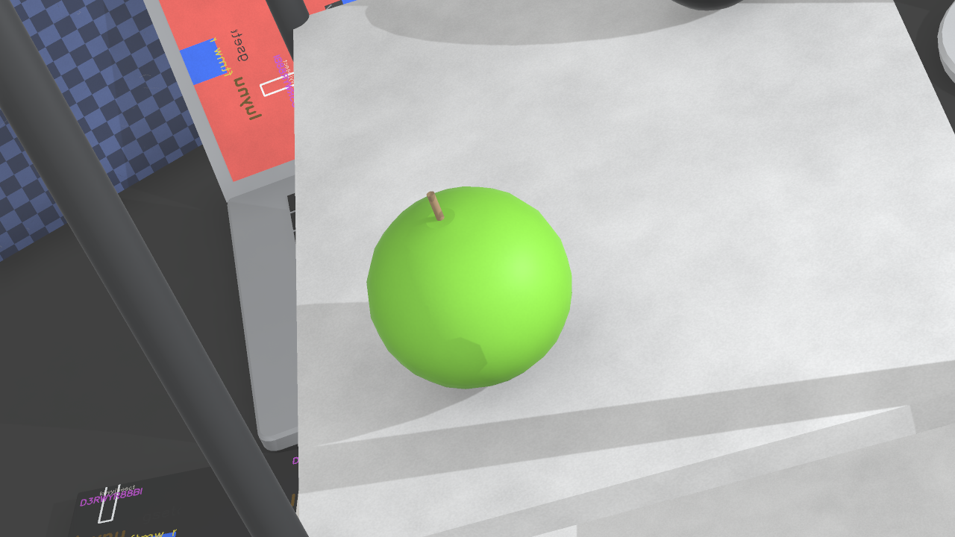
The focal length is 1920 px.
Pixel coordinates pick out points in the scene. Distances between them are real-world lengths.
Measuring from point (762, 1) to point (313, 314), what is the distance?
211 mm

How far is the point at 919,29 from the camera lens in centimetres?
115.2

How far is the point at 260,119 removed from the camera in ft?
3.95

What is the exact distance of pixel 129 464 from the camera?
3.542 feet

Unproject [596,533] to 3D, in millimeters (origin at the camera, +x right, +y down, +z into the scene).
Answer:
(57, 127, 922)

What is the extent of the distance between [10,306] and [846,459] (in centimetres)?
57.2

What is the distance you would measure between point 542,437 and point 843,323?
0.10 meters

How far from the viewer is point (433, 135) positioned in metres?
0.73

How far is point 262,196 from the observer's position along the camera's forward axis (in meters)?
1.21

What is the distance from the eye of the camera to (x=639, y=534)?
914mm

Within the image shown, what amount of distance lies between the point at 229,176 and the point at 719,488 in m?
0.43

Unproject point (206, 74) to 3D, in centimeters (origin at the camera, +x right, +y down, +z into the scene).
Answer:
(-16.9, -12.1, 119.6)

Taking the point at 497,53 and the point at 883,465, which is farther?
the point at 883,465

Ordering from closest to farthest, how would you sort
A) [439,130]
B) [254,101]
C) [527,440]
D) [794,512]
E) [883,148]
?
[527,440], [883,148], [439,130], [794,512], [254,101]

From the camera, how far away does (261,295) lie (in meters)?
1.14

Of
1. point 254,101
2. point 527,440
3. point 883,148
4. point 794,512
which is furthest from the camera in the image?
point 254,101

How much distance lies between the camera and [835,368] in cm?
58.3

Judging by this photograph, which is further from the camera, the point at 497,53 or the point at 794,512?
the point at 794,512

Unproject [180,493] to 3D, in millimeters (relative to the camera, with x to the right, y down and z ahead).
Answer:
(-160, 121, 1033)

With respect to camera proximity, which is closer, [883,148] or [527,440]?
[527,440]

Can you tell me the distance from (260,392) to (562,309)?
0.50 m

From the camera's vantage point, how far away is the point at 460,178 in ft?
2.32

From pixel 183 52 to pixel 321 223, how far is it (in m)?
0.51
